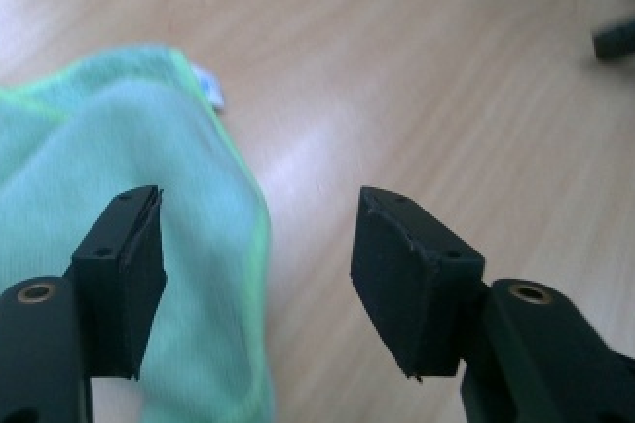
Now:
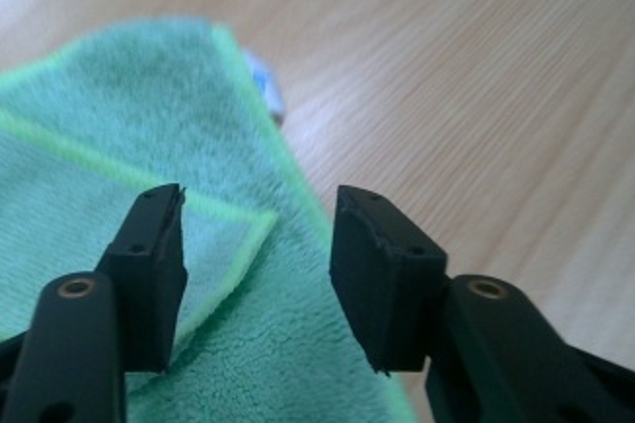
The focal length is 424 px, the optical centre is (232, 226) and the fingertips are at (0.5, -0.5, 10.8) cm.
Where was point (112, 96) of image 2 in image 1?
[104, 101]
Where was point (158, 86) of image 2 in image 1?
[137, 92]
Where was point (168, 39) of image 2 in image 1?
[141, 60]
